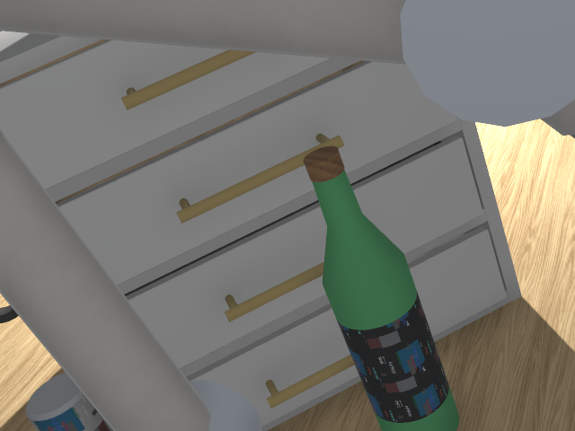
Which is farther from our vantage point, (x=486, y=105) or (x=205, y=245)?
(x=205, y=245)

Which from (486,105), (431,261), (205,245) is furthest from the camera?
(431,261)

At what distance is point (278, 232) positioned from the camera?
2.363 feet

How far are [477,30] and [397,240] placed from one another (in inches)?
17.35

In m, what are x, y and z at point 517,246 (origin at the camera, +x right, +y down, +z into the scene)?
(0.286, 0.039, 0.939)

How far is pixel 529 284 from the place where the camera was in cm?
86.5

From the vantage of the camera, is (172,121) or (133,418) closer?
(133,418)

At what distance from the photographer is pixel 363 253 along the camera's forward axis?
2.046ft

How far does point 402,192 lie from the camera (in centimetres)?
74.7

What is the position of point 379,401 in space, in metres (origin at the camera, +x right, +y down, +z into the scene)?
(0.084, 0.170, 0.689)

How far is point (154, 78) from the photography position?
63.7cm

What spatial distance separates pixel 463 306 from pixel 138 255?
35.7 cm

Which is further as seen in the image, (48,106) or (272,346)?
(272,346)

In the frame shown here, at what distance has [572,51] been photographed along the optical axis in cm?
33.2

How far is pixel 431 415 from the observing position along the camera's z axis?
0.688 m

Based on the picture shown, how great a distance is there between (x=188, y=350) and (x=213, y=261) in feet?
0.311

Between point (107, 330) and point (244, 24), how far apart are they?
286 mm

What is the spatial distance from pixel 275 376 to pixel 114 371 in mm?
234

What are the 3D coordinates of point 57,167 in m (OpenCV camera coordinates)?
(-0.195, -0.041, 0.637)

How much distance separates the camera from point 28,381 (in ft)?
3.542

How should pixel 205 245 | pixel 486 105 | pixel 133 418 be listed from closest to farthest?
pixel 486 105 < pixel 133 418 < pixel 205 245

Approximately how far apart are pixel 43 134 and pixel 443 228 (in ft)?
1.316

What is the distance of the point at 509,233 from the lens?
969 millimetres
